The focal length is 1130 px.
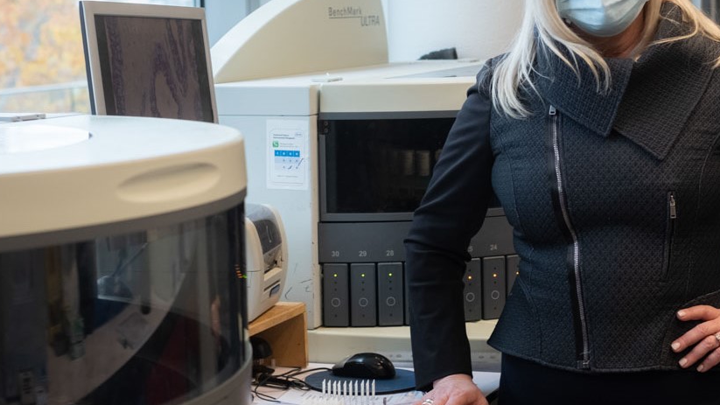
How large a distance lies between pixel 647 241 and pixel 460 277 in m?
0.34

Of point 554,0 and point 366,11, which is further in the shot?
point 366,11

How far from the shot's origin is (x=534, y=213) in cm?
153

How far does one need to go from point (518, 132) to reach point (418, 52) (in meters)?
1.60

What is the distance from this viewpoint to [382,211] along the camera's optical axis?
206 centimetres

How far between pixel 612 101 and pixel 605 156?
0.25 ft

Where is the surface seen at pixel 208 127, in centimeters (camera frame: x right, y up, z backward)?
(-14, 7, -106)

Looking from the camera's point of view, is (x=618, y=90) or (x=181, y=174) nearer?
(x=181, y=174)

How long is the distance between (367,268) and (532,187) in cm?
60

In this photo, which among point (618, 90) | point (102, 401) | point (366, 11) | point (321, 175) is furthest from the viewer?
point (366, 11)

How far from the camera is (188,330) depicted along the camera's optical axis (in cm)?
97

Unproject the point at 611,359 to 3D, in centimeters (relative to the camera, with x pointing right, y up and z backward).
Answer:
(34, -21, -149)

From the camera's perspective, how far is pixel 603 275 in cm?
148

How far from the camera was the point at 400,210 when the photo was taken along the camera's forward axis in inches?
81.1

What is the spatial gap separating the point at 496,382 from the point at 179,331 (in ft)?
3.33

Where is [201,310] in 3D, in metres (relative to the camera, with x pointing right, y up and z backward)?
(-0.14, -0.09, -0.98)

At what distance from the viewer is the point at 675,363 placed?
149 cm

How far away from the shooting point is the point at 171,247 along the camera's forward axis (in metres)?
0.92

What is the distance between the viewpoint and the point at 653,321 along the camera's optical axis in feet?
4.87

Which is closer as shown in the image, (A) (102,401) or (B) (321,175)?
(A) (102,401)

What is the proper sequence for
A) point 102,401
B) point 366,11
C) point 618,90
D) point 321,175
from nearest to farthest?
1. point 102,401
2. point 618,90
3. point 321,175
4. point 366,11

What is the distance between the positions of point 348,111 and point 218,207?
110cm

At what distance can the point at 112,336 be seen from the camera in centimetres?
91
